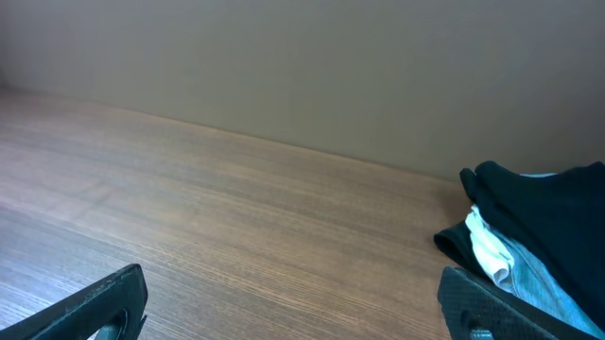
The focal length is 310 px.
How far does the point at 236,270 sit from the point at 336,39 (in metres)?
0.42

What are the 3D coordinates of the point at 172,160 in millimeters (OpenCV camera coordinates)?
(-225, -16, 543)

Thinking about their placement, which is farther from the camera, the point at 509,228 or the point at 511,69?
the point at 511,69

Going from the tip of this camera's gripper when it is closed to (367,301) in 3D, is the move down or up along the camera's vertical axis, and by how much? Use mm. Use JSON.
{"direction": "down", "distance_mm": 102}

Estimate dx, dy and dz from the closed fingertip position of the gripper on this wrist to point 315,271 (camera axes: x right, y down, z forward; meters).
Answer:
(0.018, 0.080, 0.249)

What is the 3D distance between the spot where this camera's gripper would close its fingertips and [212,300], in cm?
23.7

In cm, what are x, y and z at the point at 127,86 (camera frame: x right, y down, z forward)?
(-40.7, -19.5, 71.9)

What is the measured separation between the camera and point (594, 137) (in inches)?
19.09

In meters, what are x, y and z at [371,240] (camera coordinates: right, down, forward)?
(0.095, 0.094, 0.402)

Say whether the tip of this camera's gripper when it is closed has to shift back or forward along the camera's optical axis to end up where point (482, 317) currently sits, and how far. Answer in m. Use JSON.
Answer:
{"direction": "back", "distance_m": 0.019}

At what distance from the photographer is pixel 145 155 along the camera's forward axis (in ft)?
1.79

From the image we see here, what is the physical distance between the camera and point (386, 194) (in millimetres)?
515

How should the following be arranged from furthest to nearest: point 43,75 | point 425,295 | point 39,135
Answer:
1. point 43,75
2. point 39,135
3. point 425,295

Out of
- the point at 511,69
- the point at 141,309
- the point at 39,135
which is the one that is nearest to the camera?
the point at 141,309

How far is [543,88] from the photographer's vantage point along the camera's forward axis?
1.560 ft

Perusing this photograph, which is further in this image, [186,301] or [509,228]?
[509,228]

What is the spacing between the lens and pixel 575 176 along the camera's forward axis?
0.47 metres

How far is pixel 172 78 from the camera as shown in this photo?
673mm

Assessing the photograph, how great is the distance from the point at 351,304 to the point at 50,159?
526 millimetres

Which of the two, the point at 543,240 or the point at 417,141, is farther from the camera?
the point at 417,141

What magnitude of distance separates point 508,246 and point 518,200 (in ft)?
0.23

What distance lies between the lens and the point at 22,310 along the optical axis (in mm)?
266

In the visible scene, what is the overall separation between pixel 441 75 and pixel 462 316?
1.672 feet

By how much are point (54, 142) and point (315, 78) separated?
49.4 cm

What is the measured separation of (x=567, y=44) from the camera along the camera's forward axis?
0.44 metres

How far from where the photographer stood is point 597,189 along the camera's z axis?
43.2 cm
